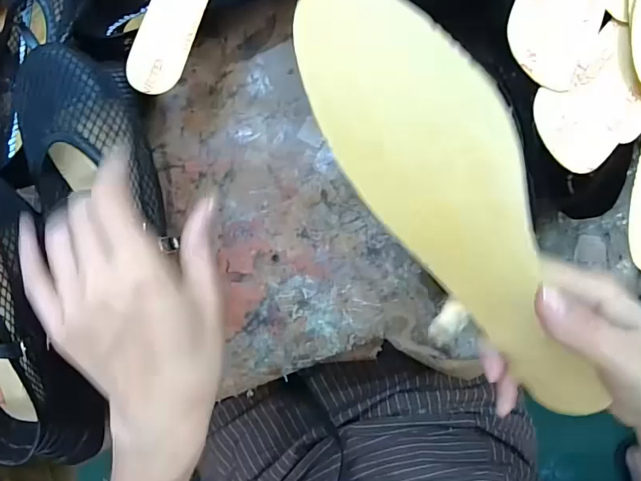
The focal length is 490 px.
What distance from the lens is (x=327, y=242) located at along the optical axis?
16.01 inches

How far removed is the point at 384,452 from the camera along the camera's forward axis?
0.407 metres

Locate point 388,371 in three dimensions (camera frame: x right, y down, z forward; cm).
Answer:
(6.9, 12.8, 46.9)

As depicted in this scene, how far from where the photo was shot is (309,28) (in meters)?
0.183

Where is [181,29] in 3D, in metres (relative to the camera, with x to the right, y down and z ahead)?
(-0.105, -0.167, 0.349)

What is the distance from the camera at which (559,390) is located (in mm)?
233

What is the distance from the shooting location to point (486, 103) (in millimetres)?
169

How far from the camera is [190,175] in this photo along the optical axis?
420mm

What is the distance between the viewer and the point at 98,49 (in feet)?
1.206

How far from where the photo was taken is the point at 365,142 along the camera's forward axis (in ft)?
0.650

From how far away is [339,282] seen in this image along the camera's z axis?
1.323 feet

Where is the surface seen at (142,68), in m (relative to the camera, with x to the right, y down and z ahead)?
(-0.139, -0.140, 0.357)
